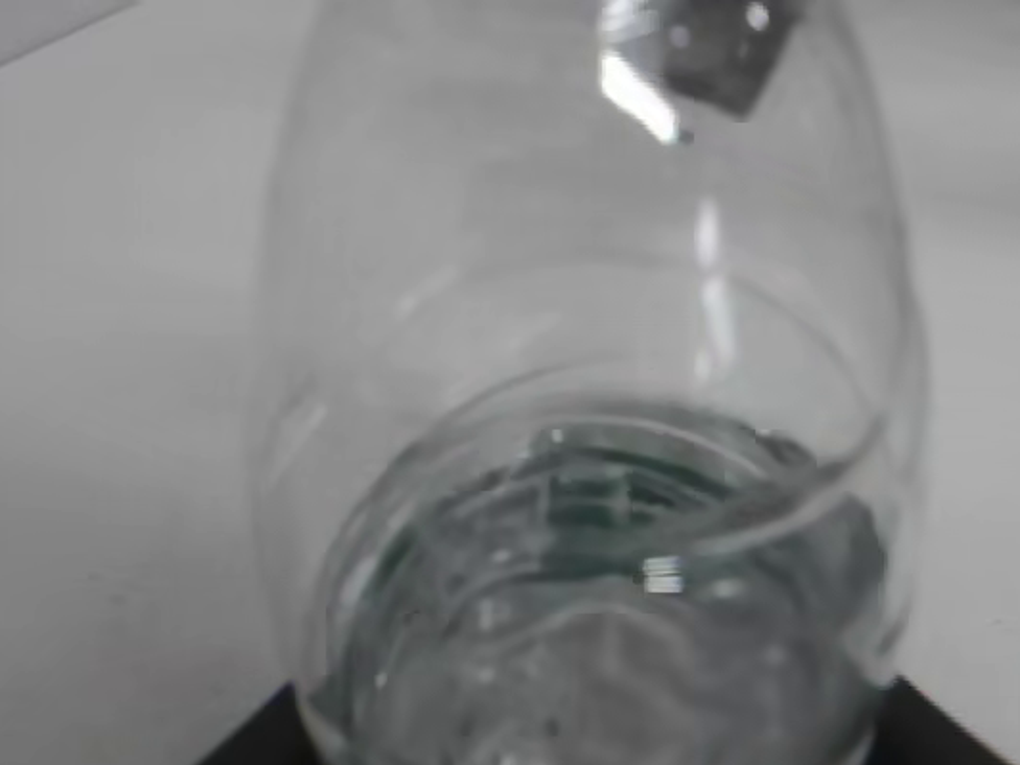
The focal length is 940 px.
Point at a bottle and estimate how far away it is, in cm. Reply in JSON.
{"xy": [518, 324], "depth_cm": 29.3}
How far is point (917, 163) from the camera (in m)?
0.380
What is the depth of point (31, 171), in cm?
37.9
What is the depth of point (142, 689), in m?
0.193
